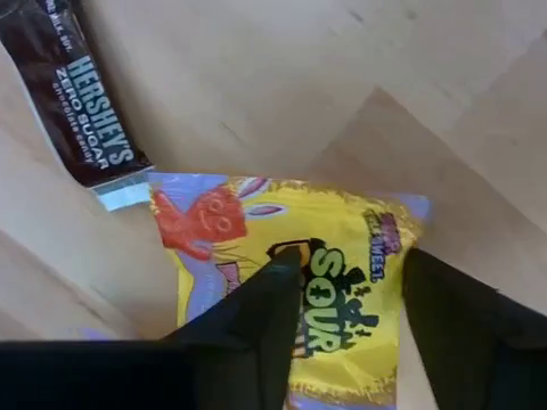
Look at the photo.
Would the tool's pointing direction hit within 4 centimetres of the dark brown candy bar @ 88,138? No.
